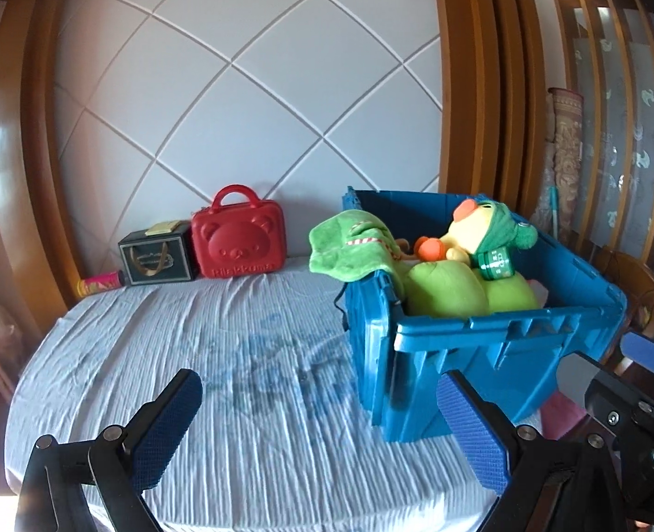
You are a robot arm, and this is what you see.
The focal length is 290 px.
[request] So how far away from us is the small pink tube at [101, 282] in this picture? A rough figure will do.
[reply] 84 cm
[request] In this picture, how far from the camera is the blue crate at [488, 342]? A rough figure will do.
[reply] 26 cm
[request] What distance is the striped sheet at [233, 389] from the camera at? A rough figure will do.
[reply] 53 cm
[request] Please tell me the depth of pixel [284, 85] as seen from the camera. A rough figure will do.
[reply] 82 cm
